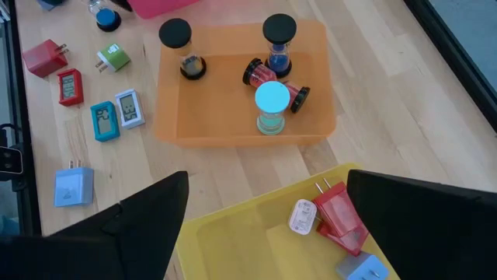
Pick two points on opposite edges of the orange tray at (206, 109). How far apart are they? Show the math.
Real size ≈ 18.9 cm
Edge pixels: (242, 25), (245, 144)
Apparent size = √((245 - 242)² + (144 - 25)²) = 119 px
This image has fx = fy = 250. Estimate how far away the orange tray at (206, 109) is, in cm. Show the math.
Distance = focal length · real size / apparent size = 250 · 18.9 / 119 = 39.7 cm
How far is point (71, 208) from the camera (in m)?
0.397
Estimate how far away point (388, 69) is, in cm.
42.4
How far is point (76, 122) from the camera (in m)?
0.438
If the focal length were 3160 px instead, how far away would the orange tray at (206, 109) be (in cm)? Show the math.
Distance = focal length · real size / apparent size = 3160 · 18.9 / 119 = 501.9 cm
